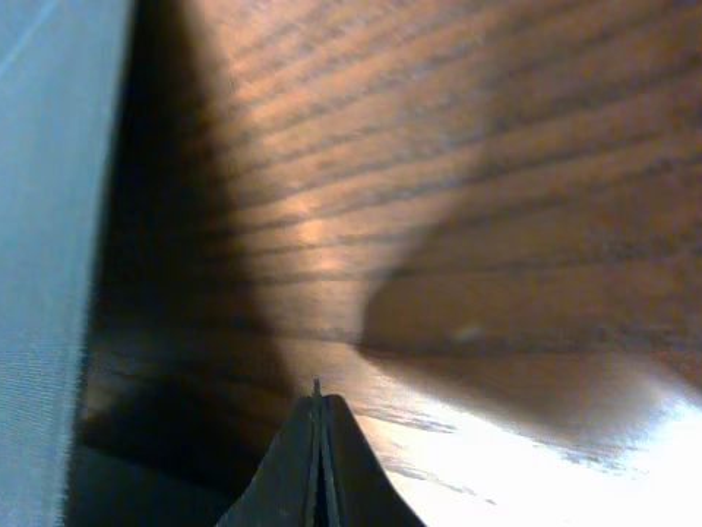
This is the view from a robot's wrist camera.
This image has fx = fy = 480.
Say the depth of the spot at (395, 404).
Approx. 4.2 in.
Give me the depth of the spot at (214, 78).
Approx. 4.3 in.
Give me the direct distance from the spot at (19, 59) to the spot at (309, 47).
Approx. 5.1 in.
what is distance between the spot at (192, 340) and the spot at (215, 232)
Approx. 1.6 in.
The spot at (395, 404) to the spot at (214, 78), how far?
Approx. 3.4 in.
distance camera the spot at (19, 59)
Approx. 6.2 in.
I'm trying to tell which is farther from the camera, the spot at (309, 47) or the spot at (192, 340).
The spot at (192, 340).
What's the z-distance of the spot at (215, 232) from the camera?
Approx. 4.9 in.
